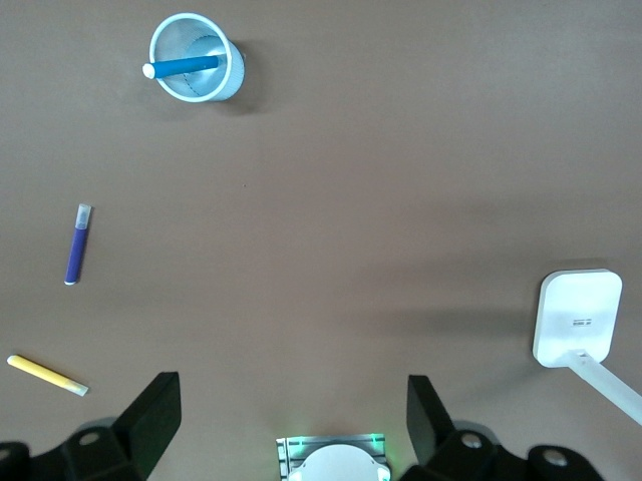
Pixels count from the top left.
Can you tell how far the spot at column 423, row 281 is from the camera?
Answer:
approx. 61.0 cm
What's the as-the-crow-flies distance from the spot at column 98, row 80 to the spot at column 423, row 281?
Answer:
approx. 54.8 cm
Tell me the distance from the camera to the spot at column 359, row 276.
Answer:
approx. 60.7 cm
